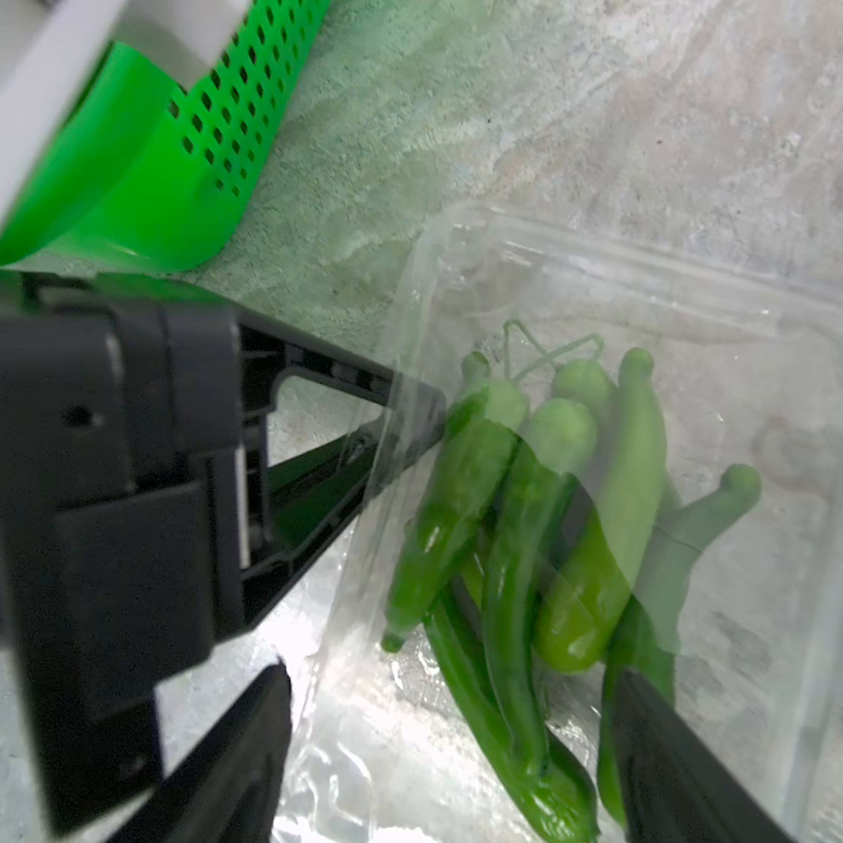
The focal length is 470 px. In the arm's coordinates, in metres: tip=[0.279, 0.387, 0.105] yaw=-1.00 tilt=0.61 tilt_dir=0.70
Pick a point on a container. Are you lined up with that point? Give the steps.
Container: pixel (785, 372)
Going straight down, the gripper lands at: (474, 632)
Gap right in the image ≈ 0.118 m
Gap up in the image ≈ 0.080 m
Image right, in the arm's axes = (cos(yaw), sin(yaw)) = (cos(-1.00), sin(-1.00)) = (0.540, -0.841)
Image up, in the arm's axes = (-sin(yaw), cos(yaw)) = (0.841, 0.540)
Move = gap right × image right + gap up × image up = 0.118 × (0.540, -0.841) + 0.080 × (0.841, 0.540) = (0.131, -0.056) m
Target = tip + move = (0.279, 0.387) + (0.131, -0.056) = (0.410, 0.331) m
Distance to move = √(0.131² + (-0.056)²) = 0.142 m
Lined up (within 0.02 m)? 0.142 ≥ 0.02, so no
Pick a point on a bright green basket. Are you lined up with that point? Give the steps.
Bright green basket: pixel (143, 179)
Going straight down, the gripper lands at: (474, 632)
Gap right in the image ≈ -0.098 m
Gap up in the image ≈ 0.123 m
Image right, in the arm's axes = (cos(yaw), sin(yaw)) = (cos(-1.00), sin(-1.00)) = (0.540, -0.841)
Image up, in the arm's axes = (-sin(yaw), cos(yaw)) = (0.841, 0.540)
Move = gap right × image right + gap up × image up = -0.098 × (0.540, -0.841) + 0.123 × (0.841, 0.540) = (0.051, 0.149) m
Target = tip + move = (0.279, 0.387) + (0.051, 0.149) = (0.330, 0.536) m
Distance to move = √(0.051² + 0.149²) = 0.157 m
Lined up (within 0.02 m)? 0.157 ≥ 0.02, so no
